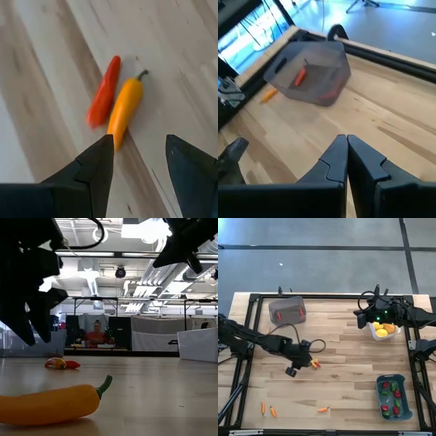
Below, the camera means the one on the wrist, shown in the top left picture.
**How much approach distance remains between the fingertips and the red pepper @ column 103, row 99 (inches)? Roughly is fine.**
2 in

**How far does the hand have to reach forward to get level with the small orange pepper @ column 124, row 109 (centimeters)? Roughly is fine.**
4 cm

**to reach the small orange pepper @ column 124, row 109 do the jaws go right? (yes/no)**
no

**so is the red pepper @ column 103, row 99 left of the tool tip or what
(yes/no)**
yes

